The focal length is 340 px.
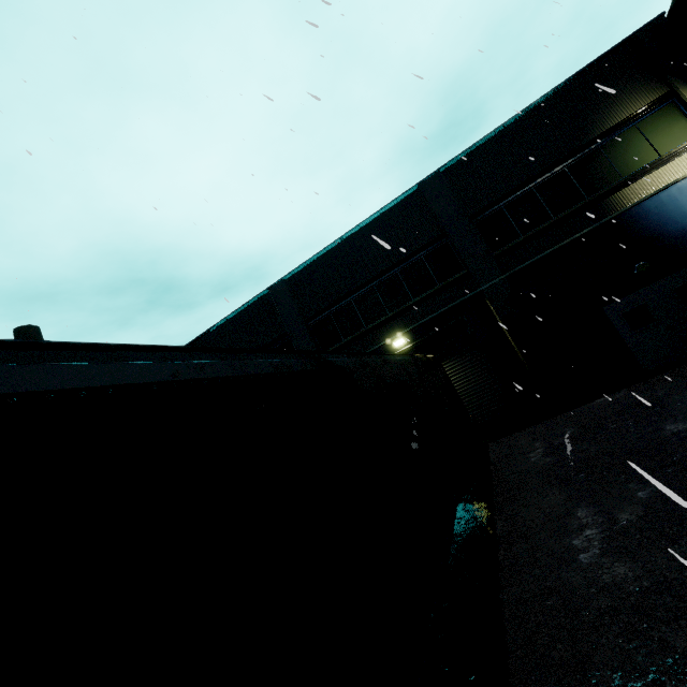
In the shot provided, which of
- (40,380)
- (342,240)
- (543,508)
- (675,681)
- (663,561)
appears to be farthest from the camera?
(342,240)

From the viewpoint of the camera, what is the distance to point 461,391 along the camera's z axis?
13.5 m

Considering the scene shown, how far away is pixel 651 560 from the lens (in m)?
3.96

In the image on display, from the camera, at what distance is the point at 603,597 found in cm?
378

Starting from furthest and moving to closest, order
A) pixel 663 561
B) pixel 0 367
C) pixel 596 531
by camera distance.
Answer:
pixel 596 531 > pixel 663 561 > pixel 0 367

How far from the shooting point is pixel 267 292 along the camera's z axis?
16.6 meters

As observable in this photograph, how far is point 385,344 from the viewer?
14359 mm

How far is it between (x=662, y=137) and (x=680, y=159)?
3.10 ft

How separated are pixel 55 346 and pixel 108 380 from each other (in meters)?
0.23

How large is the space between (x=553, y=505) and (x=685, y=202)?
1127 centimetres

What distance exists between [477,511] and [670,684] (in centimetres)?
484

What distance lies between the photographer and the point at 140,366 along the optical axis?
163cm

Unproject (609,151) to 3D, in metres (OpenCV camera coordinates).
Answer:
(9.14, -6.59, 11.81)

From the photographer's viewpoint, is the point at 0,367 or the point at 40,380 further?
the point at 40,380

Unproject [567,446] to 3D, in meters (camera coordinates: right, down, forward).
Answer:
(5.63, 2.58, 8.64)

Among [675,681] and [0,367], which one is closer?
[0,367]

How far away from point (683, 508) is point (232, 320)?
1665 centimetres

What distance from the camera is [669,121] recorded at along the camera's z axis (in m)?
11.2

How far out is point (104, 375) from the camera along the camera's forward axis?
4.80 ft

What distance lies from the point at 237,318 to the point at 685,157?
59.1 feet

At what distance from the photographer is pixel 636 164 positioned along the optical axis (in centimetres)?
1152

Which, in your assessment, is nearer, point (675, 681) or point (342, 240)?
point (675, 681)

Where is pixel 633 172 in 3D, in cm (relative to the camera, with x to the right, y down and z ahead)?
(971, -572, 1148)
